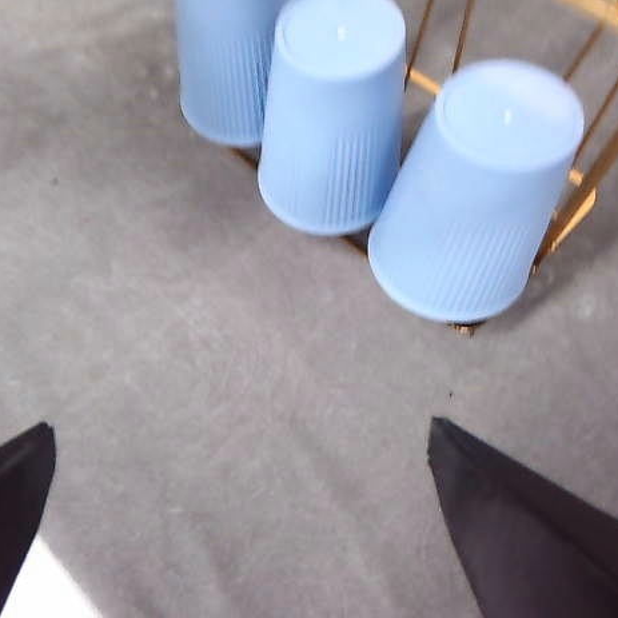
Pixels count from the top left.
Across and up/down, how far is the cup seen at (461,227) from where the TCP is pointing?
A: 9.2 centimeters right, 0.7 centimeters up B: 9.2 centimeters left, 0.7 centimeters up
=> A
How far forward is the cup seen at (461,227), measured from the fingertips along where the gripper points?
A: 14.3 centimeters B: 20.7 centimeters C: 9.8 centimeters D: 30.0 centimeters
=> A
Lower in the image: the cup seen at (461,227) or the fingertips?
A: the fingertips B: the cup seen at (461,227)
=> A
